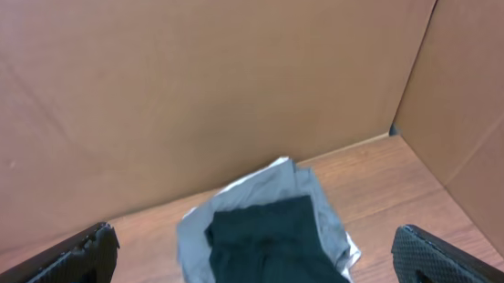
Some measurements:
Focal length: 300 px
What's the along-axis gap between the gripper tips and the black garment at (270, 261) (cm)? ~27.0 centimeters
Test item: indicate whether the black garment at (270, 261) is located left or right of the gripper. Right
